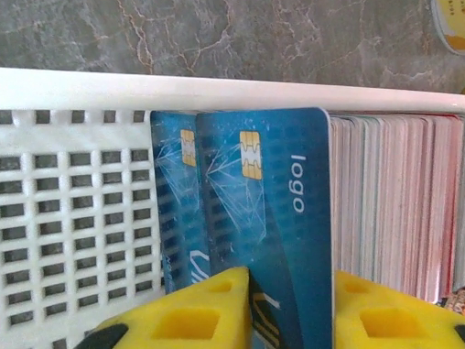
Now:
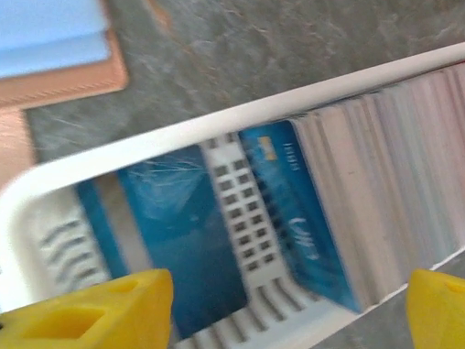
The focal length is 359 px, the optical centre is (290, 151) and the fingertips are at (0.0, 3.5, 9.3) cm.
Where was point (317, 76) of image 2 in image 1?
[275, 75]
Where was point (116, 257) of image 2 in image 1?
out of view
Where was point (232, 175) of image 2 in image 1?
[124, 166]
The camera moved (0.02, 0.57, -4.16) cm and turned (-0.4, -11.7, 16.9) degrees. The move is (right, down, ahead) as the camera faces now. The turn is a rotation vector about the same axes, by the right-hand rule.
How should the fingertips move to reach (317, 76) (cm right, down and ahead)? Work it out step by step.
Same point in image 1: (275, 75)
Lens distortion: small
Without the rotation = (275, 75) rotated by (0.4, 11.7, -16.9) degrees = (326, 69)
Shift in x = 326 - 317 = 9 px, too small to triangulate
Depth by eye ≈ 20.1 cm
Right of the camera = (x - centre x) * depth / focal length = (317 - 290) * 20.1 / 359 = 1.5 cm
Down from the camera = (y - centre y) * depth / focal length = (76 - 151) * 20.1 / 359 = -4.2 cm
Offset = (right, down, depth) - fingertips = (1.5, -4.2, 20.1) - (0.0, 3.5, 9.3) = (1.5, -7.7, 10.8) cm
Is that point where the fingertips would close? no
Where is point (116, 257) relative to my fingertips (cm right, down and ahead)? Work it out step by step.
Same point in image 1: out of view, so can't triangulate
Depth by eye ≈ 15.2 cm
Right of the camera = (x - centre x) * depth / focal length = (116 - 290) * 15.2 / 359 = -7.4 cm
Down from the camera = (y - centre y) * depth / focal length = (257 - 151) * 15.2 / 359 = 4.5 cm
Offset = (right, down, depth) - fingertips = (-7.4, 4.5, 15.2) - (0.0, 3.5, 9.3) = (-7.4, 1.0, 5.9) cm
Is that point where the fingertips would close? no
